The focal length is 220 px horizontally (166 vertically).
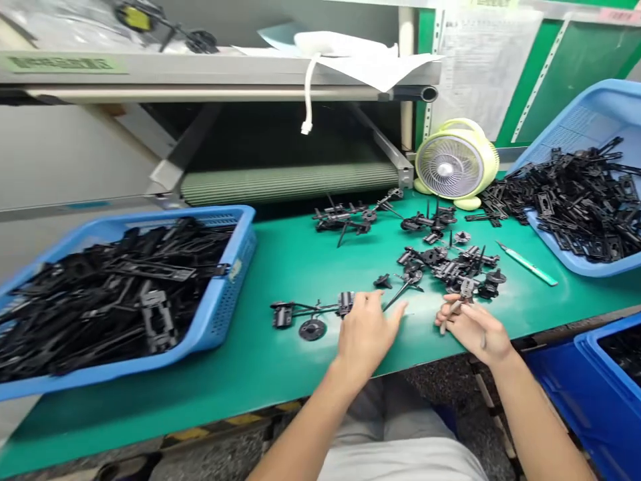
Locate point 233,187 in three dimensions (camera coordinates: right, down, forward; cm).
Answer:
(-16.3, -14.6, 57.7)

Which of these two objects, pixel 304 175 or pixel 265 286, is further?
pixel 304 175

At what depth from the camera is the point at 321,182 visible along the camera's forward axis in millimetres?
533

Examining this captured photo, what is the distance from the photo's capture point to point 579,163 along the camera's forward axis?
338mm

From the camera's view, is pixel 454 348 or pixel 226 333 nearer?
pixel 454 348

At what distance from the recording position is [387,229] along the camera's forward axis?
510 millimetres

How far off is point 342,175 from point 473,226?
35.3 cm

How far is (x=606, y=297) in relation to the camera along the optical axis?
246 millimetres

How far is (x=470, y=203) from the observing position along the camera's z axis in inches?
18.84

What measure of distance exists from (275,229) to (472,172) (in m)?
0.50

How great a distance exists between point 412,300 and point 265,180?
1.483 ft

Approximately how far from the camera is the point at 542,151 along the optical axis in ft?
1.32

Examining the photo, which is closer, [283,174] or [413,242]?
[413,242]

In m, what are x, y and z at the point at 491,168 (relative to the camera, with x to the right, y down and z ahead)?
(0.356, -0.218, 0.380)

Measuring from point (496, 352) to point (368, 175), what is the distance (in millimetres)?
499

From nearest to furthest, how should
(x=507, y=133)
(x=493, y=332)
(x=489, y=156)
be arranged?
(x=493, y=332) < (x=489, y=156) < (x=507, y=133)

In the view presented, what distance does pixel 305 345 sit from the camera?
1.219ft

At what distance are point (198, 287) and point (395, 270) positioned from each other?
11.52 inches

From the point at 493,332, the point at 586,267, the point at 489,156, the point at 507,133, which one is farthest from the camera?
the point at 507,133

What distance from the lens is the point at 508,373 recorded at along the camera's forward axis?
216 mm

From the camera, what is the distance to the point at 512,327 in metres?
0.28

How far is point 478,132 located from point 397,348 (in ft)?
1.79

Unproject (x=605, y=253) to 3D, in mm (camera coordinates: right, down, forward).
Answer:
(562, 39, 257)
